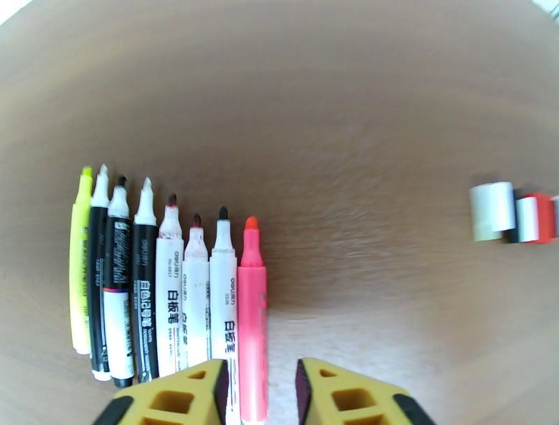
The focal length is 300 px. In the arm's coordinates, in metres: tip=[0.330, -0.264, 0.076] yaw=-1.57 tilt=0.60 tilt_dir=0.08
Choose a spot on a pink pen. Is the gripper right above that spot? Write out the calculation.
Pink pen: pixel (252, 314)
Going straight down, the gripper lands at: (276, 322)
Error right in the image ≈ -0.012 m
Error up in the image ≈ 0.006 m
Image right, in the arm's axes = (cos(yaw), sin(yaw)) = (cos(-1.57), sin(-1.57)) = (0.001, -1.000)
Image up, in the arm's axes = (-sin(yaw), cos(yaw)) = (1.000, 0.001)
Move = error right * image right + error up * image up = -0.012 * (0.001, -1.000) + 0.006 * (1.000, 0.001) = (0.006, 0.012) m
New position = tip + move = (0.330, -0.264) + (0.006, 0.012) = (0.336, -0.252) m
Length of the move = sqrt(0.006^2 + 0.012^2) = 0.013 m
Lined up (within 0.02 m)? 0.013 < 0.02, so yes
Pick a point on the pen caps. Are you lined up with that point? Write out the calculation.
Pen caps: pixel (492, 210)
Going straight down, the gripper lands at: (276, 322)
Error right in the image ≈ 0.143 m
Error up in the image ≈ 0.063 m
Image right, in the arm's axes = (cos(yaw), sin(yaw)) = (cos(-1.57), sin(-1.57)) = (0.001, -1.000)
Image up, in the arm's axes = (-sin(yaw), cos(yaw)) = (1.000, 0.001)
Move = error right * image right + error up * image up = 0.143 * (0.001, -1.000) + 0.063 * (1.000, 0.001) = (0.063, -0.143) m
New position = tip + move = (0.330, -0.264) + (0.063, -0.143) = (0.393, -0.407) m
Length of the move = sqrt(0.063^2 + (-0.143)^2) = 0.156 m
Lined up (within 0.02 m)? 0.156 >= 0.02, so no
